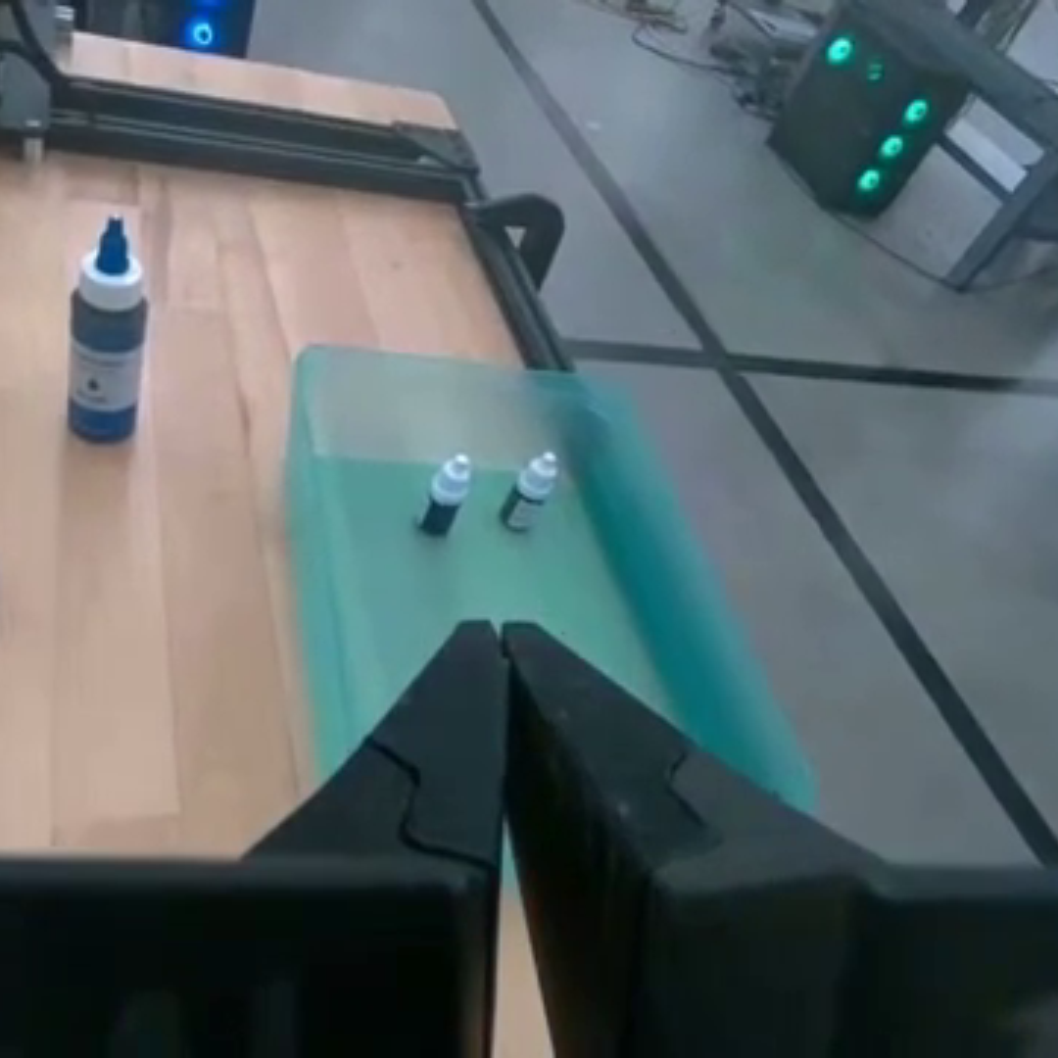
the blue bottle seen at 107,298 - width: 33 millimetres
